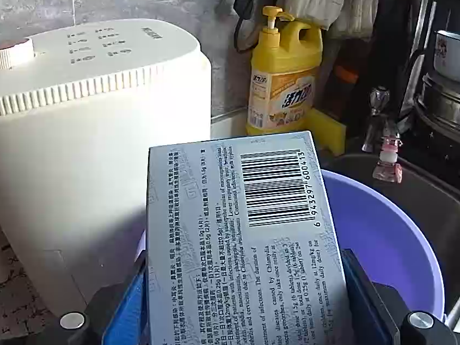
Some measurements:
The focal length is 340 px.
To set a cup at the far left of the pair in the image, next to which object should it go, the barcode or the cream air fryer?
the cream air fryer

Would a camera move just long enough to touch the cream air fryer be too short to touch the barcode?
no

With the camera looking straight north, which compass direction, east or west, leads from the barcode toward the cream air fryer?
west

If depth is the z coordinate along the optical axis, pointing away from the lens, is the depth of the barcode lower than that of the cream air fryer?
yes

